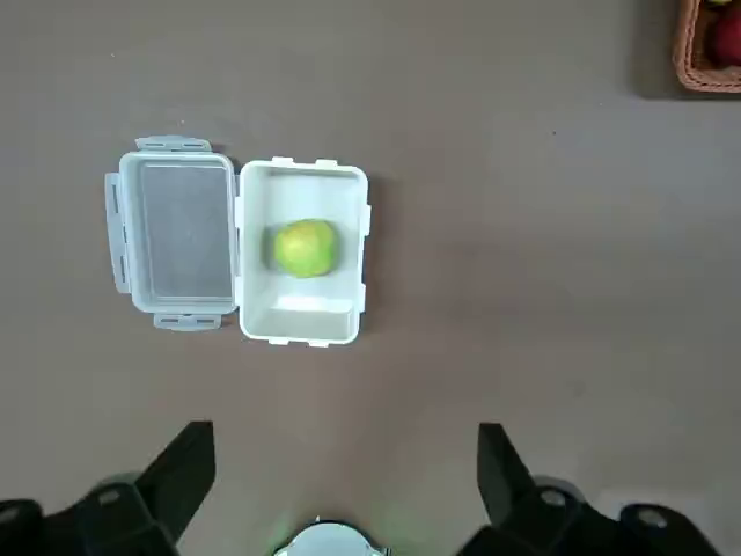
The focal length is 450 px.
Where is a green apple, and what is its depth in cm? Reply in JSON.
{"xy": [305, 246], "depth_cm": 54.1}
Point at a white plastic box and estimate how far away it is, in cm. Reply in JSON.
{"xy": [189, 240], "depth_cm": 63.8}
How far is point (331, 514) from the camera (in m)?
0.747
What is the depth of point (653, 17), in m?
0.582
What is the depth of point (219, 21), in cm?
57.3
